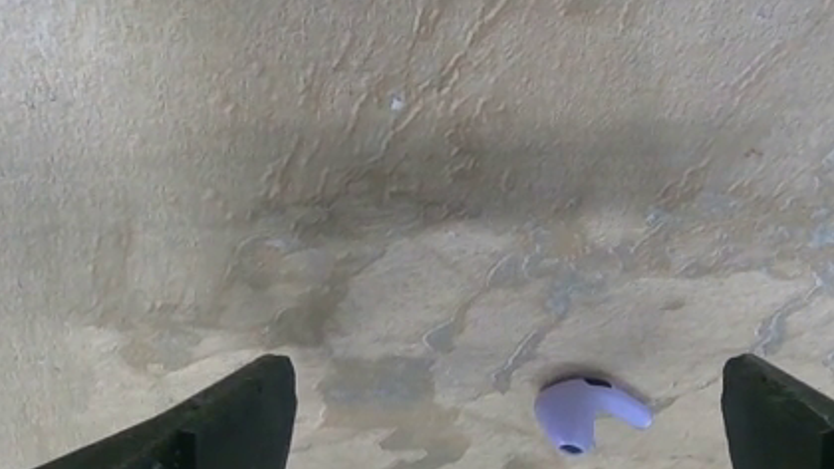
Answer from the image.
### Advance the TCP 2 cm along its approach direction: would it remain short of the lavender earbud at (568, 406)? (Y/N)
N

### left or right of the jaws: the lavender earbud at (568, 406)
right

